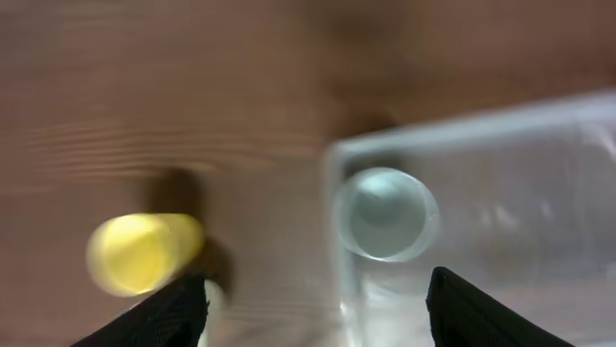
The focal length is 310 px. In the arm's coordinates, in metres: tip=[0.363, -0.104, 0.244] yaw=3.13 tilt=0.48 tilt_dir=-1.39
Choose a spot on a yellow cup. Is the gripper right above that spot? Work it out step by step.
Yellow cup: at (144, 245)
Spot straight below the gripper: (333, 207)
Offset right in the image: about -0.188 m
Offset up in the image: about -0.036 m
Image right, in the arm's axes = (cos(yaw), sin(yaw)) = (cos(3.13), sin(3.13)) = (-1.000, 0.012)
Image up, in the arm's axes = (-sin(yaw), cos(yaw)) = (-0.012, -1.000)
Move = offset right * image right + offset up * image up = -0.188 * (-1.000, 0.012) + (-0.036) * (-0.012, -1.000) = (0.188, 0.034) m
New position = tip + move = (0.363, -0.104) + (0.188, 0.034) = (0.551, -0.070) m
Length of the move = sqrt(0.188^2 + 0.034^2) = 0.191 m
Lined up (within 0.02 m)? 0.191 >= 0.02, so no
